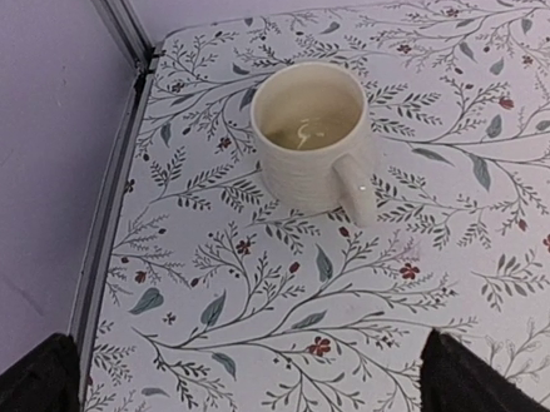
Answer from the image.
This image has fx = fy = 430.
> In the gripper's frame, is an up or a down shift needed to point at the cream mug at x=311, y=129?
down
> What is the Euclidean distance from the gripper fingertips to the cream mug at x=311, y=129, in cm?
29.8
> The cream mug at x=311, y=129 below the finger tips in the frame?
no
